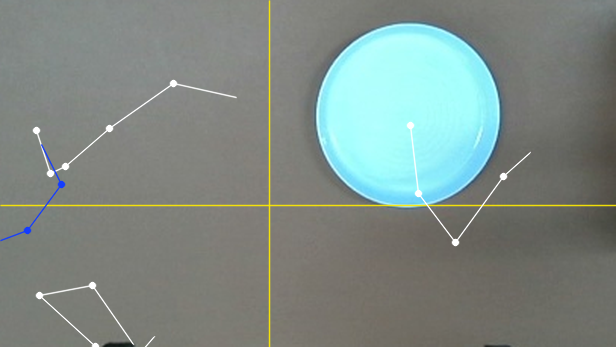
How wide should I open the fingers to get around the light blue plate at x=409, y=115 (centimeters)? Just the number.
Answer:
18.6
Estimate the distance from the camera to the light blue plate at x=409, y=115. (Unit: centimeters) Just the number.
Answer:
60.8
